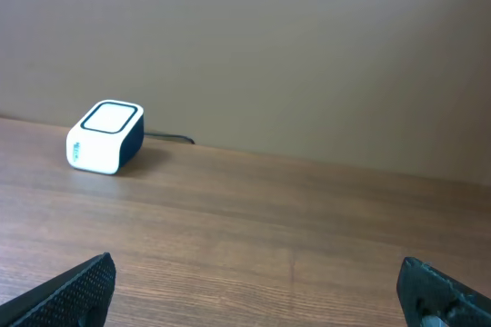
- Could you work out how far sideways the hand must move to line up with the scanner at (105, 137)?
- Should be 0.239m left.
- fingertips to the scanner at (105, 137), forward component along the gripper's axis only?
- About 0.362m.
